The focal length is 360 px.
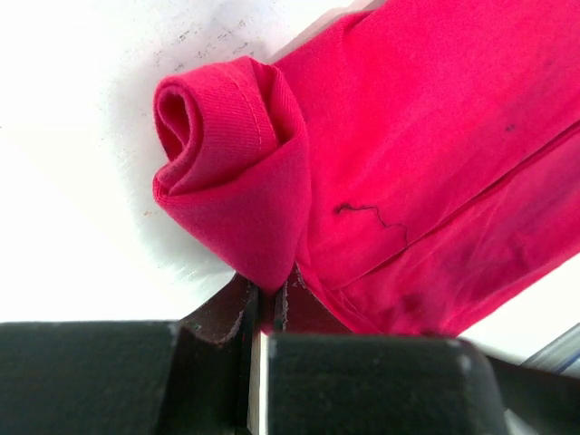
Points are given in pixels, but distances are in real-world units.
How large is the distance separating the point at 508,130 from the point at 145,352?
17.9 centimetres

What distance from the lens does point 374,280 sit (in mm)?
179

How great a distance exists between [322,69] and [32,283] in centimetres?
12.2

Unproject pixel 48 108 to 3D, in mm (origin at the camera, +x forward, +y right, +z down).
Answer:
(96, -66, -31)

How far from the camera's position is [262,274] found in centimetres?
11.1

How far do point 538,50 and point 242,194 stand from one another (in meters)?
0.134

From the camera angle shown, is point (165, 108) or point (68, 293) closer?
point (165, 108)

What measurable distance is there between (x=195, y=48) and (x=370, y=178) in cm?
8.1

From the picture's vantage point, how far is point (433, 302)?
0.210m

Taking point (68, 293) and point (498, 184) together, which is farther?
point (498, 184)

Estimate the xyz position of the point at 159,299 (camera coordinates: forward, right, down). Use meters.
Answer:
(0.146, -0.053, 0.033)

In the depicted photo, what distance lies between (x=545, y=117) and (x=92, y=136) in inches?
7.35

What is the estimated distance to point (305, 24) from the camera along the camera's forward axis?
109 millimetres

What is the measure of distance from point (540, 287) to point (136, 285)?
28.4cm

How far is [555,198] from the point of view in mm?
197

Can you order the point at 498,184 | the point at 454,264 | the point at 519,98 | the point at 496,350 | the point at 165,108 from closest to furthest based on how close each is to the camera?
the point at 165,108 → the point at 519,98 → the point at 498,184 → the point at 454,264 → the point at 496,350

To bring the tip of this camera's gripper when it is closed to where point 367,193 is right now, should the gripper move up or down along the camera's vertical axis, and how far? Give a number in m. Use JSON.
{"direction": "up", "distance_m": 0.029}

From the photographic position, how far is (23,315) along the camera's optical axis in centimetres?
12.7

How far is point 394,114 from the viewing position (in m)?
0.131

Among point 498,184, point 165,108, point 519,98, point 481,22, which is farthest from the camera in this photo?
point 498,184

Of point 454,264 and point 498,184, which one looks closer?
point 498,184

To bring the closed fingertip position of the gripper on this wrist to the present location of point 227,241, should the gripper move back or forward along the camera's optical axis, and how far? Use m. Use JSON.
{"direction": "back", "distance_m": 0.042}

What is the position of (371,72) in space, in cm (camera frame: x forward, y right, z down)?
(12.0, 2.8, -5.0)

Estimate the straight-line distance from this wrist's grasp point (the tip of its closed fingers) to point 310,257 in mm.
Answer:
17

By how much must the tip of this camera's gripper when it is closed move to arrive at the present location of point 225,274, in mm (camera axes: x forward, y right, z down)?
(2, -21, 5)

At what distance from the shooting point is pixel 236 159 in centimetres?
9.8

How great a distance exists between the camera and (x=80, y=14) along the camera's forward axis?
8.8cm
